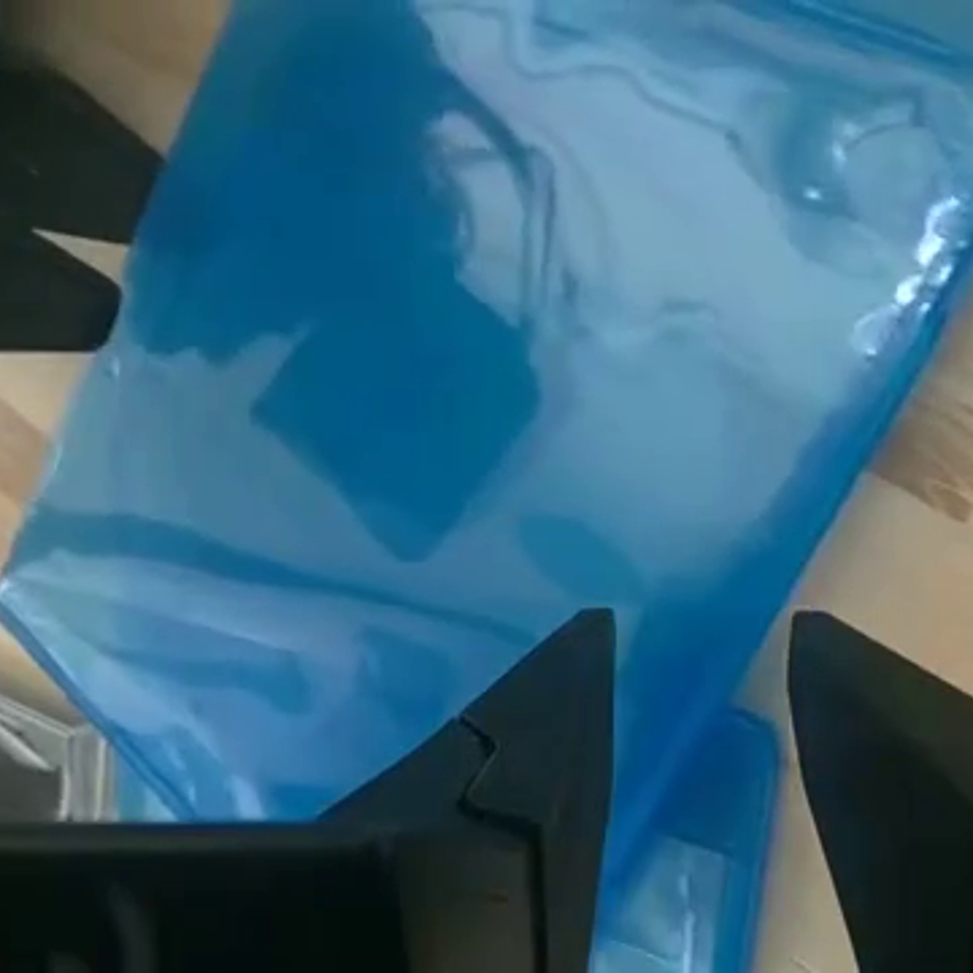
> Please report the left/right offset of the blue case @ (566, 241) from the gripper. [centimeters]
Left: 1.9 centimeters
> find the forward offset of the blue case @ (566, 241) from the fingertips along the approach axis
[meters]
0.050 meters
